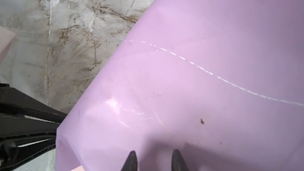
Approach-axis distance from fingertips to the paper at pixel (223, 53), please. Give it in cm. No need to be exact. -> 3 centimeters
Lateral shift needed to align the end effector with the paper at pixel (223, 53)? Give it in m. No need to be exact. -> 0.04 meters right
